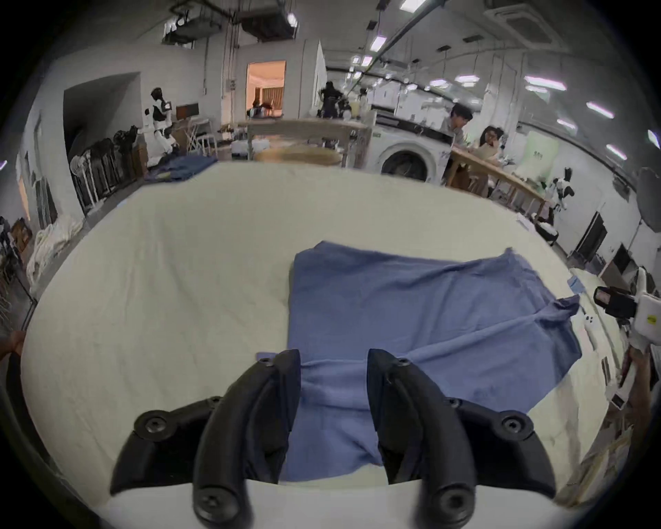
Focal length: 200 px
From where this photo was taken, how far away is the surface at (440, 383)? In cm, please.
about 18.1 cm
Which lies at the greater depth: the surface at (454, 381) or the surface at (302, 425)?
the surface at (454, 381)
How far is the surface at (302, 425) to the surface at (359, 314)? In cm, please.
about 14.9 cm
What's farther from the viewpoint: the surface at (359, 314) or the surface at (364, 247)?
the surface at (364, 247)
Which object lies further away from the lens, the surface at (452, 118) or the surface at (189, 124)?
the surface at (189, 124)
